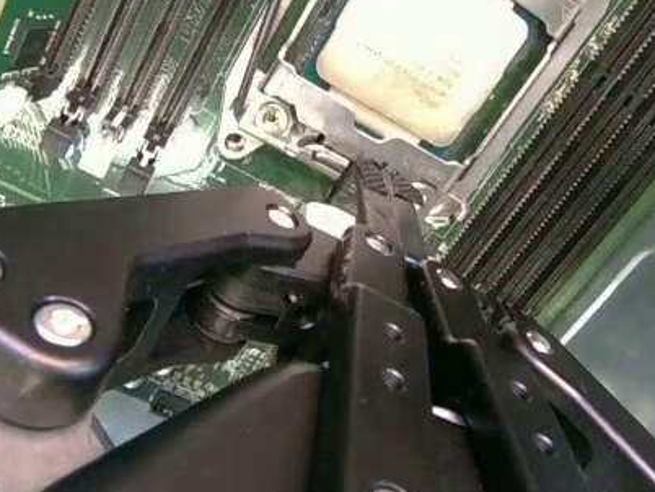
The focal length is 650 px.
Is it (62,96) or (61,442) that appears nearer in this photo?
(61,442)

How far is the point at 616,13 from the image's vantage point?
166 mm

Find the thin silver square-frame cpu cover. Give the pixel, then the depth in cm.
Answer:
(307, 21), 15.8 cm

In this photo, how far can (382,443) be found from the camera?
0.232 ft

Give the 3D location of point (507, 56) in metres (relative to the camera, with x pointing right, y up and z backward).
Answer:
(0.046, 0.048, -0.163)

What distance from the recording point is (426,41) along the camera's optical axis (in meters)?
0.159

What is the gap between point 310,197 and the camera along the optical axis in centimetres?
18.6

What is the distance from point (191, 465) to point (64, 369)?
16 mm

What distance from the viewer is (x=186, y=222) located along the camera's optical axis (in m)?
0.098

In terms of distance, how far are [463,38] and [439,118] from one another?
2.1 cm

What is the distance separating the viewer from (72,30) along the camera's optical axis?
155 mm

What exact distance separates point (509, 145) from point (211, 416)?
0.132 m

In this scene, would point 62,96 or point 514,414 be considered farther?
point 62,96

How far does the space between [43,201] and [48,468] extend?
131mm

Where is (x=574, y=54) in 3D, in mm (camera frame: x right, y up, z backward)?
(65, 51, -169)

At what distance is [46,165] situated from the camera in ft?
0.579

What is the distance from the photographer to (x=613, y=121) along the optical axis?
0.179 m

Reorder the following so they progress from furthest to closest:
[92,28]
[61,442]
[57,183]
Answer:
[57,183]
[92,28]
[61,442]
